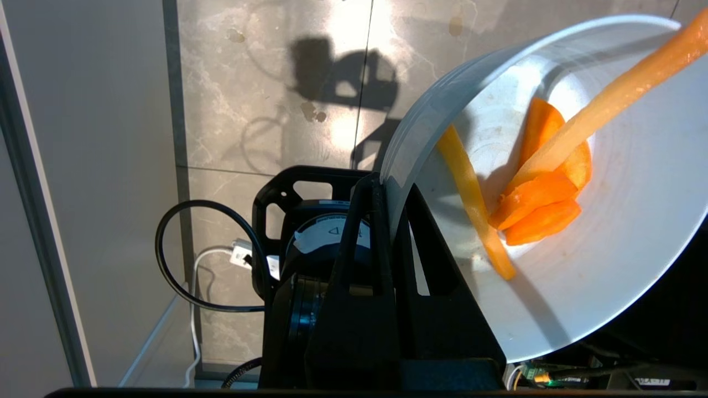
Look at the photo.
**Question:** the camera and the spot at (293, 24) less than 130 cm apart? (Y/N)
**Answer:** Y

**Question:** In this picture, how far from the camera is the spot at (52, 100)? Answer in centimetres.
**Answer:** 36.9 cm

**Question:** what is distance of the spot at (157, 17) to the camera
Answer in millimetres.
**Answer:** 568 mm

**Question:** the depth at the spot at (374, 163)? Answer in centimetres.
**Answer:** 79.2 cm

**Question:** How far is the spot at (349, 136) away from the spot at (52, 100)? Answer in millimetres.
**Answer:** 498 mm

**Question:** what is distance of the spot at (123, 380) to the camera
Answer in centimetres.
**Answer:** 55.7 cm

